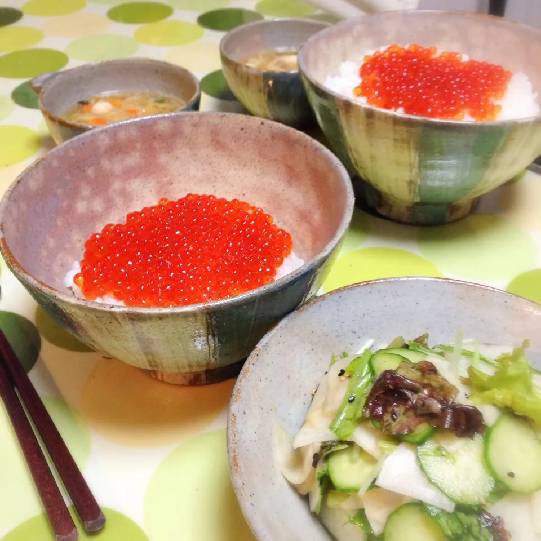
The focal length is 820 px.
Input: What's the span of the white steamed rice at pixel (109, 299) along its longest direction, in inches? A rough figure will do. Reply in plain English.
Output: End to end, the white steamed rice at pixel (109, 299) spans about 5 in.
Input: Looking at this picture, how long is the orange salmon roe at pixel (183, 252), in inches? A rough figure will do. Reply in plain English.
Output: The longest measurement of the orange salmon roe at pixel (183, 252) is around 4 in.
Input: Is the width of the sliced cucumber at pixel (456, 467) above 2 in? Write 1 for yes and 0 for no.
Output: 0
Input: Please compute the straight-line distance between the orange salmon roe at pixel (183, 252) and the sliced cucumber at pixel (456, 467). I need it in inches. A rough figure will do. Reply in plain English.
Output: The sliced cucumber at pixel (456, 467) lies at a distance from the orange salmon roe at pixel (183, 252) of about 7 in.
